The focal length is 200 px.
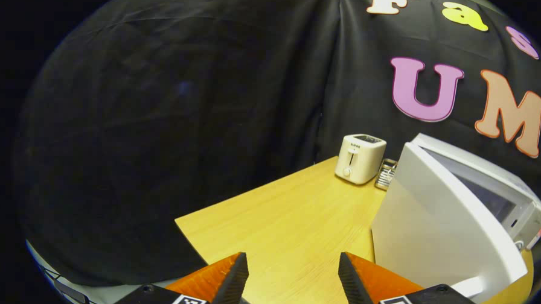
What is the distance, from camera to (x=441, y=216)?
0.130 m

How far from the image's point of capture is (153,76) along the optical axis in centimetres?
43.6

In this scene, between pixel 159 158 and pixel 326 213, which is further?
pixel 159 158

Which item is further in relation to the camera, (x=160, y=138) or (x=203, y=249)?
(x=160, y=138)

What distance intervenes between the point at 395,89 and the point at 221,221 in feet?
2.799

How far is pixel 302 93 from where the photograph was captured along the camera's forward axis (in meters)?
0.827

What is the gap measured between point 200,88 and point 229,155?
0.951 feet

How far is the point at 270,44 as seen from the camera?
0.627 meters

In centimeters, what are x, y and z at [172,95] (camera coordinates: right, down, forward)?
(-29.0, -19.4, 49.5)

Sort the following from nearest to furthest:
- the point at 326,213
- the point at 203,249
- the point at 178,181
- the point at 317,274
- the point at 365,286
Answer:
the point at 365,286 < the point at 317,274 < the point at 203,249 < the point at 326,213 < the point at 178,181

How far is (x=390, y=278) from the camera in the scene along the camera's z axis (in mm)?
75

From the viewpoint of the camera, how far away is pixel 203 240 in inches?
13.02

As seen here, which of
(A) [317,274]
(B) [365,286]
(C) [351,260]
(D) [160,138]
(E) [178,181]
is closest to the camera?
(B) [365,286]

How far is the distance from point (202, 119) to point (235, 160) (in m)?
0.224

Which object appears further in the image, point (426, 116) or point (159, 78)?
point (426, 116)

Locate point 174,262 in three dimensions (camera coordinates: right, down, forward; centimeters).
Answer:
(-45.3, 53.2, 64.9)

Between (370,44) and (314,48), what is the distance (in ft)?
0.903

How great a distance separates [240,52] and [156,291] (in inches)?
27.48

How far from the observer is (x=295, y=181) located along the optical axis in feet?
1.983

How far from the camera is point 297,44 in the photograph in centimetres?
69.9

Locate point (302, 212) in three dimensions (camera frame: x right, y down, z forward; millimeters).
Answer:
(77, 168, 450)

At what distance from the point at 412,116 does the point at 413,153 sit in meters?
0.546

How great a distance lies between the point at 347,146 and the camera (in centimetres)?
61.2
